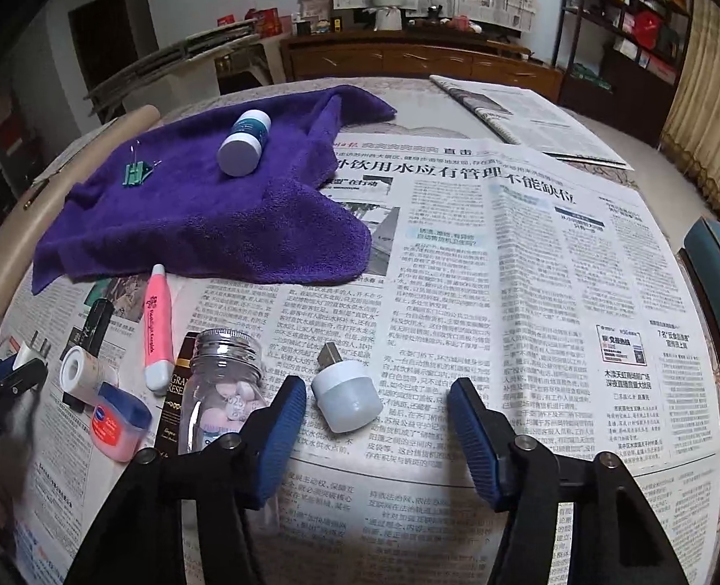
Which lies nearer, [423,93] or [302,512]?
[302,512]

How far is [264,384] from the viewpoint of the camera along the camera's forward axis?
12.9cm

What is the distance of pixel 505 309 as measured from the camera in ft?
0.460

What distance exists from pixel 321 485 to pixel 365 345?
0.214 feet

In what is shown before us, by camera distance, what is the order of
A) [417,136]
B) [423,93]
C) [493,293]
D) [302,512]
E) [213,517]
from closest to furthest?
[213,517] < [302,512] < [493,293] < [417,136] < [423,93]

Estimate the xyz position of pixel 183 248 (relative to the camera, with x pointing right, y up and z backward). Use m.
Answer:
(-0.105, 0.027, -0.157)

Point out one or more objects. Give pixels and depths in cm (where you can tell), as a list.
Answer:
- white roll (80,371)
- blue lid (126,405): 10.7 cm
- pink pen (157,327): 13.8 cm
- small white USB bulb (346,397): 10.6 cm
- dark box (176,394): 11.7 cm
- clear jar (225,389)

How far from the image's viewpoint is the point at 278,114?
27.4 centimetres

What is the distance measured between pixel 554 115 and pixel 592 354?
384mm

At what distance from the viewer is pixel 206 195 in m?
0.216

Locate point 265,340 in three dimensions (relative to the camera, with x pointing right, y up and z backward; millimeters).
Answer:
(-47, -23, -142)

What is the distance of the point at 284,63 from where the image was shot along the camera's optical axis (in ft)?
5.161

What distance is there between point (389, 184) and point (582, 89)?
2242 mm

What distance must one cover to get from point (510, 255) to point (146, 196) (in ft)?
1.050

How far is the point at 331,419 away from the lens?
0.106 meters

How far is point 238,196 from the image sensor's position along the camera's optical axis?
20.8cm

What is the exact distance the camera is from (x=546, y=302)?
0.459ft

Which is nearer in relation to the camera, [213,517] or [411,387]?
[213,517]
